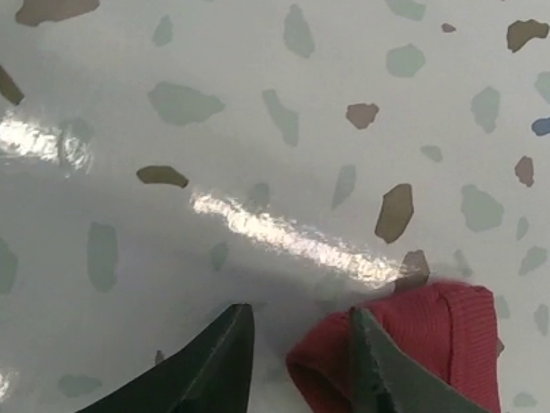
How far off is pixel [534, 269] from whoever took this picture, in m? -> Roughly 0.188m.
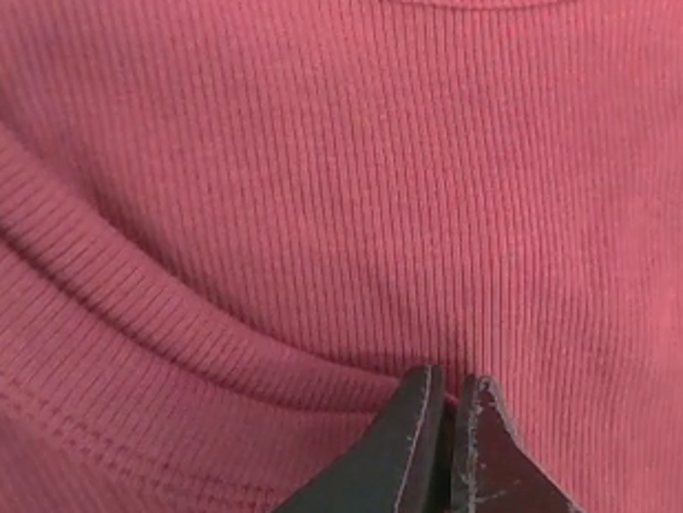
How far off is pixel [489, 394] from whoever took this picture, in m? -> Roughly 0.127m.
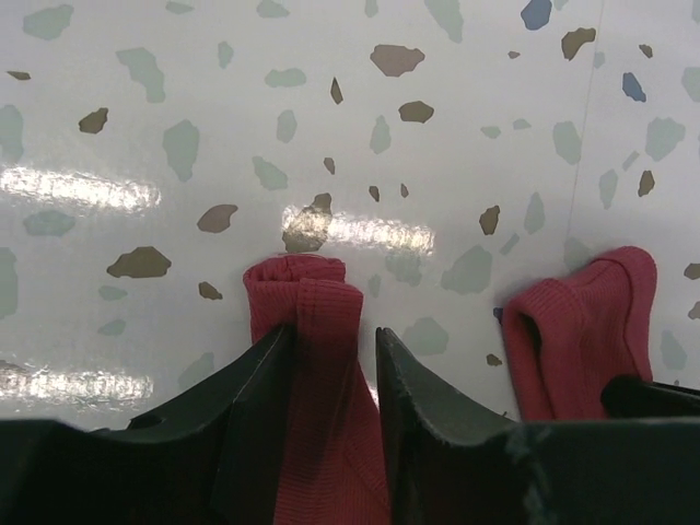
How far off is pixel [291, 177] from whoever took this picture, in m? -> Roughly 0.152m.
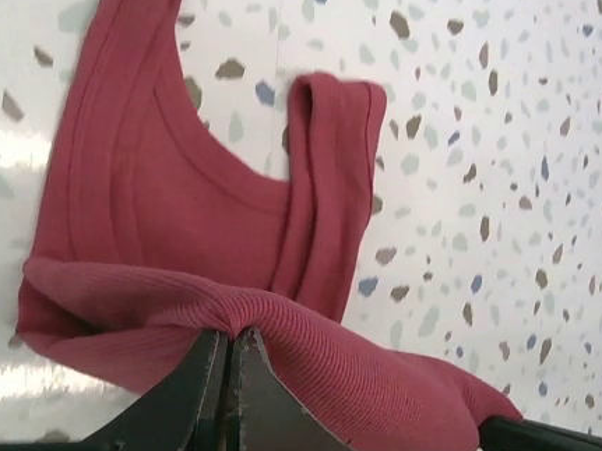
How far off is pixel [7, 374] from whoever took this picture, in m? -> Roughly 0.237m.
